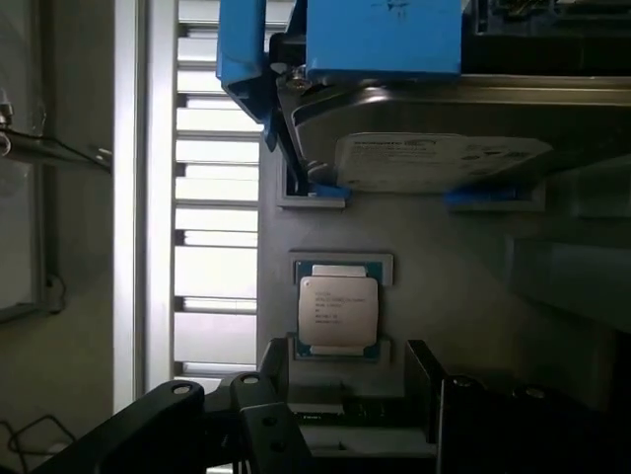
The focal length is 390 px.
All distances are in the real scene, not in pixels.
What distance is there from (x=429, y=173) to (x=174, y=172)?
0.150 m

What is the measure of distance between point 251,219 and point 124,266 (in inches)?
3.17

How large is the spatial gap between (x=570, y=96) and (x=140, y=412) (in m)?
0.110

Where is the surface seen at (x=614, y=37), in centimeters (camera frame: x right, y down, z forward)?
(5.3, -3.6, 6.8)

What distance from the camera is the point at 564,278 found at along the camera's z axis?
16.8cm

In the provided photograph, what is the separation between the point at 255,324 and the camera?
23.0 centimetres

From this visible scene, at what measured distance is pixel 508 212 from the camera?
216 mm

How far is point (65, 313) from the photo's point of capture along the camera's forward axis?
107.0 centimetres

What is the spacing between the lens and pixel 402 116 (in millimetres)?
82

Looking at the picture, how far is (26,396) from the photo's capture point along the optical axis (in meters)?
1.094

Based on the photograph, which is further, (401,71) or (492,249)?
(492,249)

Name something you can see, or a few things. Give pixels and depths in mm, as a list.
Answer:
- cpu (338, 313): 208 mm
- silver hard drive (435, 158): 125 mm

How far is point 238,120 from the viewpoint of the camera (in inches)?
8.89

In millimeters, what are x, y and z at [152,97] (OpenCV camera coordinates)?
(-96, -85, 227)

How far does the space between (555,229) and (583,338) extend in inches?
2.49

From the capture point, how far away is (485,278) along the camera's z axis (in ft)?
0.714

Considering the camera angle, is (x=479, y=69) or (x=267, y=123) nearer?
(x=479, y=69)

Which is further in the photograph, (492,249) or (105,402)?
(105,402)
